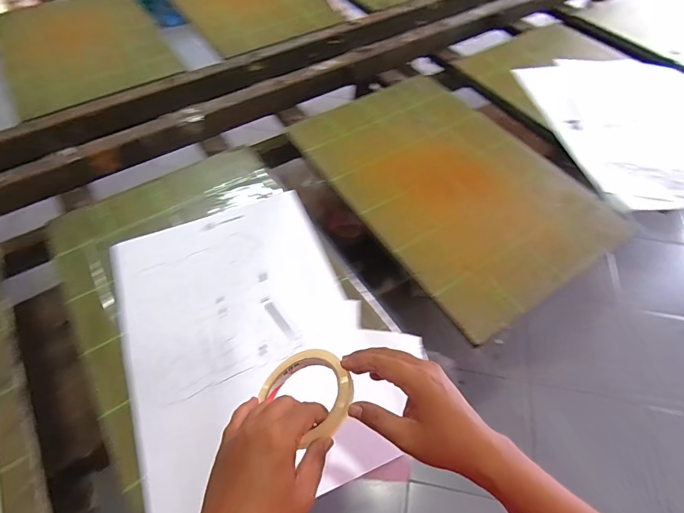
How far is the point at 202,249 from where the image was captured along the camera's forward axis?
669mm

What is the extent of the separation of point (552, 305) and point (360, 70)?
1.207m

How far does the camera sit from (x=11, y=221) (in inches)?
28.74

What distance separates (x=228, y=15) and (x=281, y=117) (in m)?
0.443

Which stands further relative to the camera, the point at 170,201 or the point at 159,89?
the point at 159,89

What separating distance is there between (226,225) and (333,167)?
0.233m

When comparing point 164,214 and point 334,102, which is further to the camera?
point 334,102

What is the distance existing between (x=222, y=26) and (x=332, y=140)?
1.991 ft

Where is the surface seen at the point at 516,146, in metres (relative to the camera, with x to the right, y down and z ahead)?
(0.355, -0.223, 0.804)

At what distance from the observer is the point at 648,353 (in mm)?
1541

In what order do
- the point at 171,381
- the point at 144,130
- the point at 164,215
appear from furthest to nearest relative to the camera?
the point at 144,130, the point at 164,215, the point at 171,381

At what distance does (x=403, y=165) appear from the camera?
76.5cm

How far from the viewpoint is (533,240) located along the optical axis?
0.685m

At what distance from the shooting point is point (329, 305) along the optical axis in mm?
608

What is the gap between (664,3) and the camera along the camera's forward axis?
1217mm

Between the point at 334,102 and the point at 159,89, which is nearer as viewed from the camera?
the point at 159,89

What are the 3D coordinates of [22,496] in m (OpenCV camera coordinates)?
(-0.378, 0.284, 0.468)

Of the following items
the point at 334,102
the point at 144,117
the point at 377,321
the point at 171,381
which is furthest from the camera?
the point at 334,102

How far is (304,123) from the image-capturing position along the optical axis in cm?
84.5

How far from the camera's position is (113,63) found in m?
1.015

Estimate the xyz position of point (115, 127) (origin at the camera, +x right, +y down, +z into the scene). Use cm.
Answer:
(-49.3, -28.1, 86.1)

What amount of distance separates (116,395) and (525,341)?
1.471 metres

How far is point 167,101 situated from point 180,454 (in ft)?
2.468
